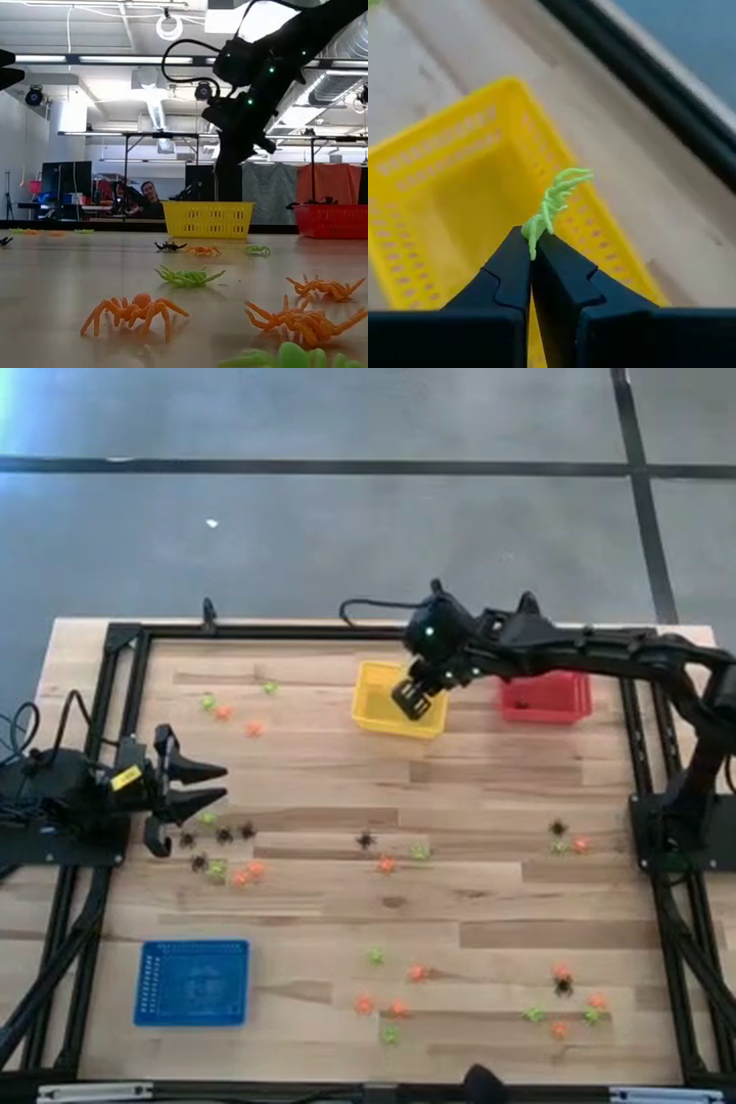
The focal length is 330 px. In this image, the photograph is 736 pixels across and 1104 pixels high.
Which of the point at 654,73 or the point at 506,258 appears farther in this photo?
the point at 654,73

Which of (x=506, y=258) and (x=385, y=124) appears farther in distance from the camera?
(x=385, y=124)

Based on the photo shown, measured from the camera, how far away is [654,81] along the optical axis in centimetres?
23.8

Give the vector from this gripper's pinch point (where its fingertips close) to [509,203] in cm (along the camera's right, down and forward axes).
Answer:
(-2.2, -0.6, 10.6)

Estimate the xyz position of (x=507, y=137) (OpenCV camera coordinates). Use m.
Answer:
(-0.030, -0.031, 0.217)

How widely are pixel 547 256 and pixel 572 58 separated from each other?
0.201 meters

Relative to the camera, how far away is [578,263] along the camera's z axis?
0.080 meters

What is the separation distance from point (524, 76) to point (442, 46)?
0.069 meters

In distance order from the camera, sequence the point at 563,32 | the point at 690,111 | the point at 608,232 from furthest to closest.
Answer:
the point at 563,32, the point at 690,111, the point at 608,232

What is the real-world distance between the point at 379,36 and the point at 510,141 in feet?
0.458

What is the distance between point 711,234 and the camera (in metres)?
0.227

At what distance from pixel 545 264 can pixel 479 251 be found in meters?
0.134

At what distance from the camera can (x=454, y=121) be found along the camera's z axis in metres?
0.177

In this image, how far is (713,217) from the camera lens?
9.04 inches

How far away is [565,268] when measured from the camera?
0.250ft

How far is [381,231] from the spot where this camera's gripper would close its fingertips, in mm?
100

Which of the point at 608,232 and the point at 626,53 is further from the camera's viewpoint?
the point at 626,53

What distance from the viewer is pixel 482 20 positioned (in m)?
0.252

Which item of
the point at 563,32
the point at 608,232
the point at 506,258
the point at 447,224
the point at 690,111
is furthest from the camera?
the point at 563,32

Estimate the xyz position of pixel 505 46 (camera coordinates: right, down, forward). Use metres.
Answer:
(-0.036, -0.104, 0.248)

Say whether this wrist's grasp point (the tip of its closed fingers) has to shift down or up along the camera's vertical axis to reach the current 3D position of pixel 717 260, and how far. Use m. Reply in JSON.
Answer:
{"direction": "down", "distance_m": 0.029}

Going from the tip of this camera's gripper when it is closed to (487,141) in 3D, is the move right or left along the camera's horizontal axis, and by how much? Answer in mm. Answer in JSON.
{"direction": "left", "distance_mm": 36}

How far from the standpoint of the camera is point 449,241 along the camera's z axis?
0.674ft

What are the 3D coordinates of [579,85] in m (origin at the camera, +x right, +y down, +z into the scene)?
(0.019, -0.071, 0.244)

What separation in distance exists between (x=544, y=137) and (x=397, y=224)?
10.2cm

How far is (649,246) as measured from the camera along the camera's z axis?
8.69 inches

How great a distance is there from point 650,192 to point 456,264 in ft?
0.443
